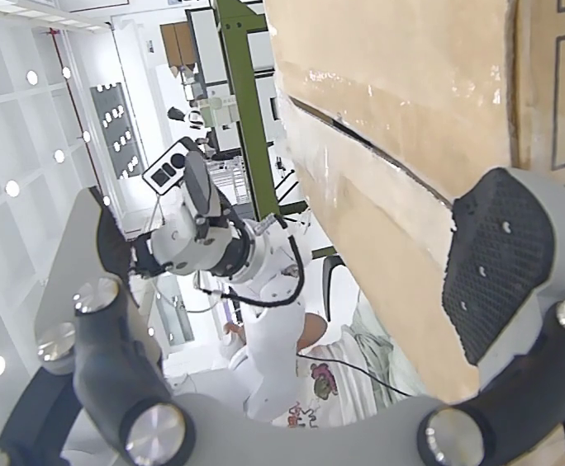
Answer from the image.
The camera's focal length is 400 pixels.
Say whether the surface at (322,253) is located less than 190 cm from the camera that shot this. Yes.
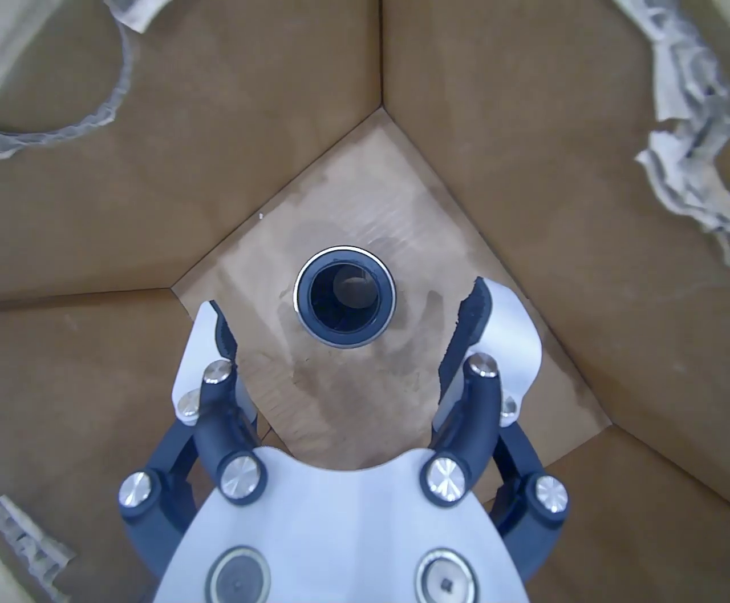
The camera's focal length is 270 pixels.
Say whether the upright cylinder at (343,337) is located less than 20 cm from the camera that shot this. Yes.
